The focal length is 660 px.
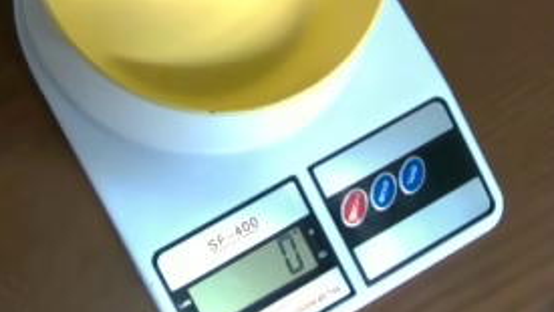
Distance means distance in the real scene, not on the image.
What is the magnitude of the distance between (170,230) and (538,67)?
0.194 m

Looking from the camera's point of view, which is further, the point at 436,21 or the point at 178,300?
the point at 436,21

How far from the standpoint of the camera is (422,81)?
292 millimetres

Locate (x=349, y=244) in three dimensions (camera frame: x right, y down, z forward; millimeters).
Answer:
(28, 36, 277)

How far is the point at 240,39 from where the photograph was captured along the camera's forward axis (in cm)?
25.4

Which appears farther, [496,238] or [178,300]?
[496,238]

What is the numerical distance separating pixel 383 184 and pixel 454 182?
3.2cm

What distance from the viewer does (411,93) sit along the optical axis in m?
0.290

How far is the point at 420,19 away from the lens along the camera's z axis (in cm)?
32.2

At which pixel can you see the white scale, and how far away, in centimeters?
(319,258), 27.2 centimeters

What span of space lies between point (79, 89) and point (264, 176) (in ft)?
0.278

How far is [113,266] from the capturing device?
0.876 ft

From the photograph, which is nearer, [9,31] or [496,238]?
[9,31]

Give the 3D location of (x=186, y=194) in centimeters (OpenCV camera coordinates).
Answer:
(-3.6, 1.5, 25.7)

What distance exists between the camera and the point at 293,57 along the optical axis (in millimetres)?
250

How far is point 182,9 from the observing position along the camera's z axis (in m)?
0.251

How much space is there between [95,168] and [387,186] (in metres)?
0.121

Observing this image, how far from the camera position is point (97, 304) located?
0.263 metres
